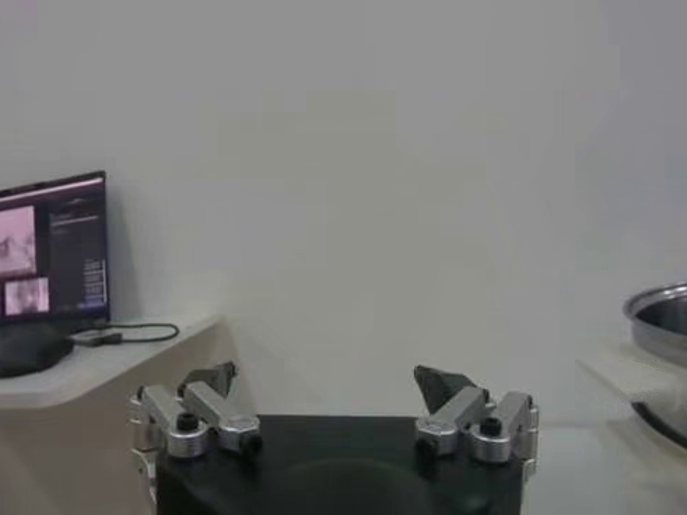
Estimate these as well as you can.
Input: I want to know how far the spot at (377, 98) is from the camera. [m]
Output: 0.674 m
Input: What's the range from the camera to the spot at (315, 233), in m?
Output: 0.690 m
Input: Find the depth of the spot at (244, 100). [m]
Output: 0.706 m
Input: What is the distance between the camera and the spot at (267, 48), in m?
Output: 0.700 m
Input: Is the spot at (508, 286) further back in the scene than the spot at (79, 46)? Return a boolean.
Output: false
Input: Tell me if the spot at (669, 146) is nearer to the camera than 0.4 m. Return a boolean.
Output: false
